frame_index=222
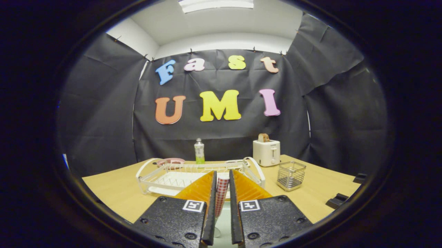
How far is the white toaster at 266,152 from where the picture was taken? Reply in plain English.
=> About 585 mm.
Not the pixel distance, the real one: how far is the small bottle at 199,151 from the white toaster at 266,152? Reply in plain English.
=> Straight line: 391 mm.
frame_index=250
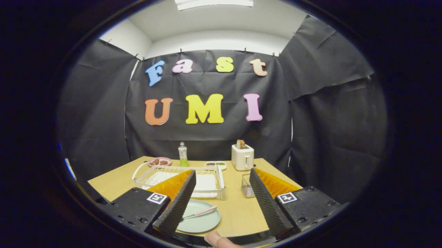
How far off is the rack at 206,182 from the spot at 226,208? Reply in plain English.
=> Estimated: 224 mm.
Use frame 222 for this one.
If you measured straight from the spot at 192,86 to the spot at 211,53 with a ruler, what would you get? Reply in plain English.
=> My estimate is 556 mm.
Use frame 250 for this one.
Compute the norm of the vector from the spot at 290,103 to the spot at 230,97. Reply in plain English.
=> Just about 649 mm.
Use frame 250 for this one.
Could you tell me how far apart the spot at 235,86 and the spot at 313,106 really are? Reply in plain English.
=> They're about 763 mm apart.
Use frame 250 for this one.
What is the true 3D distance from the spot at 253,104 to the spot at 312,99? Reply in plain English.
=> Somewhere around 565 mm.
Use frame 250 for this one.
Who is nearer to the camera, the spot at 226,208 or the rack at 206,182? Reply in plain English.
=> The nearer one is the spot at 226,208.
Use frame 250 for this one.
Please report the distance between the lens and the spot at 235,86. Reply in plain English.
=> About 1018 mm from the camera.
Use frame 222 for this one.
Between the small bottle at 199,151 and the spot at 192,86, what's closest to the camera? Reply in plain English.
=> The small bottle at 199,151 is in front.
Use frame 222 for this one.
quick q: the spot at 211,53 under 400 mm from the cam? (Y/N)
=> N
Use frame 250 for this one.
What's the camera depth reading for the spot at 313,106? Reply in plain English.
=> Roughly 681 mm from the viewpoint.
